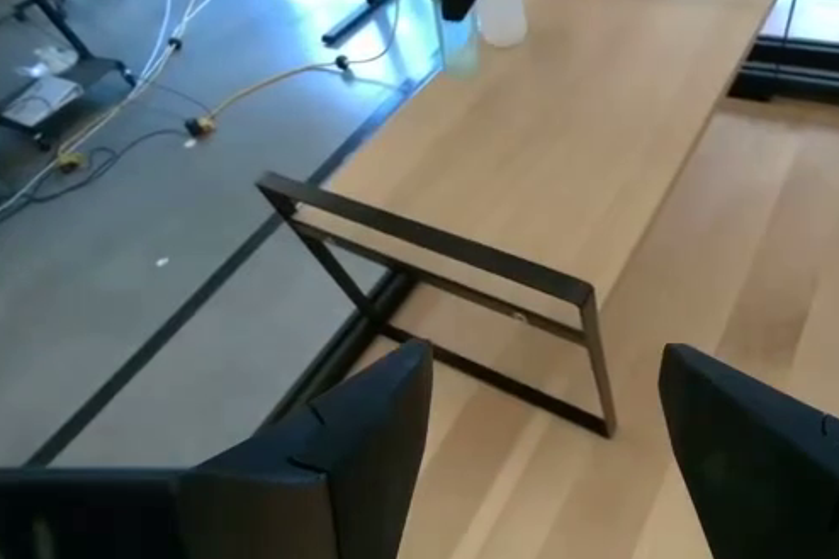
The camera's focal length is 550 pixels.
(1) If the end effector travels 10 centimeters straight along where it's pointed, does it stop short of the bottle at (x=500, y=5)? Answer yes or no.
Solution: Yes.
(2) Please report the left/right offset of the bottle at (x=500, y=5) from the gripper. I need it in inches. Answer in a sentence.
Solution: To line the gripper up with the bottle at (x=500, y=5), it needs to move 0.4 inches to the left.
